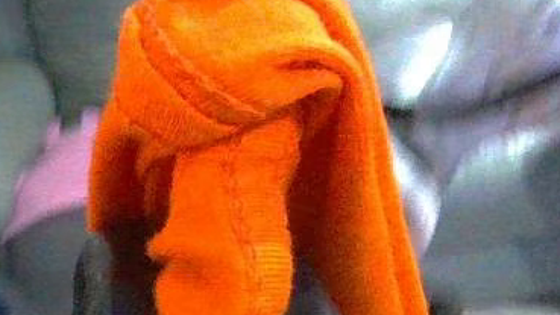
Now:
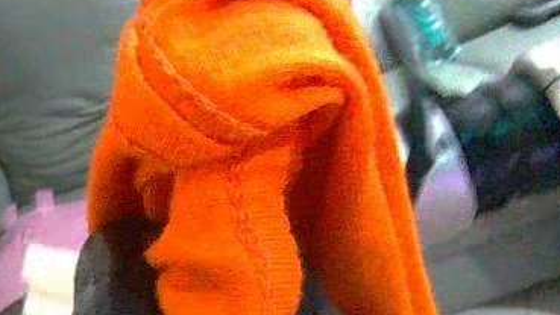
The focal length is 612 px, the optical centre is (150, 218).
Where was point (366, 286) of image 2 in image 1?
on the gripper
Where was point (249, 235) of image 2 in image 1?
moved
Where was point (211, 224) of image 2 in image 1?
moved
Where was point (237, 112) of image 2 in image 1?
moved
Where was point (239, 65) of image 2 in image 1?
moved
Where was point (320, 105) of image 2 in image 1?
on the gripper
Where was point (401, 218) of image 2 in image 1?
on the gripper
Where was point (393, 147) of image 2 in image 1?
on the gripper
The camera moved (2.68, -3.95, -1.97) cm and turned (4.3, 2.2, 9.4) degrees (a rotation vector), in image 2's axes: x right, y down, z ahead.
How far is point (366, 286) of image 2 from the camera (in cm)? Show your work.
Same point in image 1: it moves with the camera, so can't triangulate
Estimated depth ≈ 8.6 cm
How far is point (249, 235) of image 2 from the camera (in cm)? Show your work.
Same point in image 1: it moved, so can't triangulate
Estimated depth ≈ 6.3 cm
